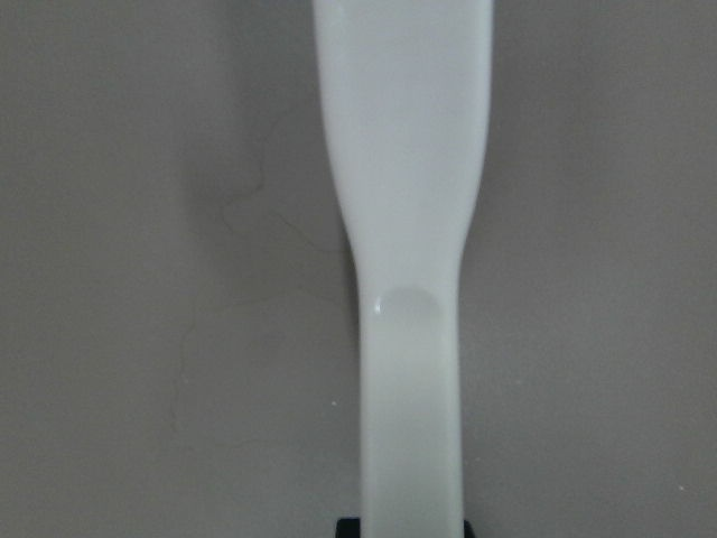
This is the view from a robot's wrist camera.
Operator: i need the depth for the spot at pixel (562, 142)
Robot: 21.0cm
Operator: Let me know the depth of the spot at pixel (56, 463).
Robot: 25.4cm
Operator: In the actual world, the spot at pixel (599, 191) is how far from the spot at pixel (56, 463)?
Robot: 28.2cm
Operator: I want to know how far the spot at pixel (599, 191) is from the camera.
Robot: 21.4cm
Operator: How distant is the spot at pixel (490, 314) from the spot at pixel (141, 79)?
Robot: 17.7cm
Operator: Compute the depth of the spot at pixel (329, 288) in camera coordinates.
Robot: 22.9cm
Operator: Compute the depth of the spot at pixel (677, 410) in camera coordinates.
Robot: 23.6cm
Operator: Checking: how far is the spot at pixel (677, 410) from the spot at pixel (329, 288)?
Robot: 16.8cm
